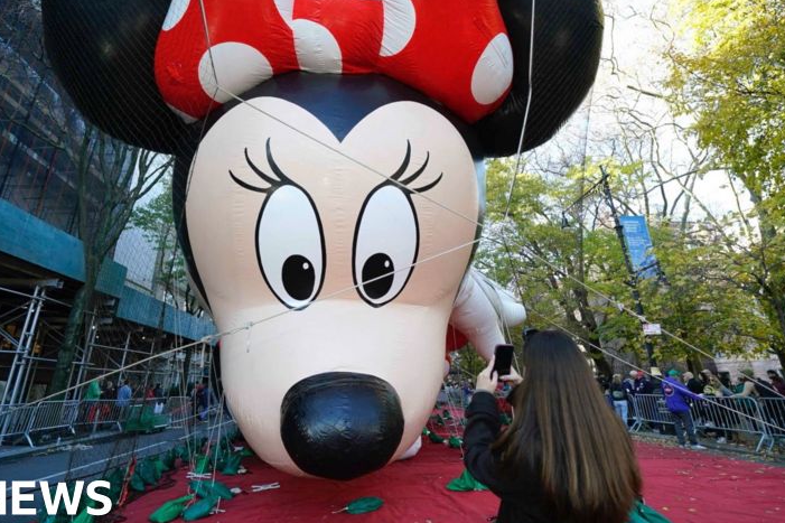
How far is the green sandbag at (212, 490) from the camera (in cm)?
414.5
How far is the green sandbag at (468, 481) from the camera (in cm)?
423.4
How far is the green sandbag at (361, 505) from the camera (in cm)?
359.6
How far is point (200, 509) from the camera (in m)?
3.703
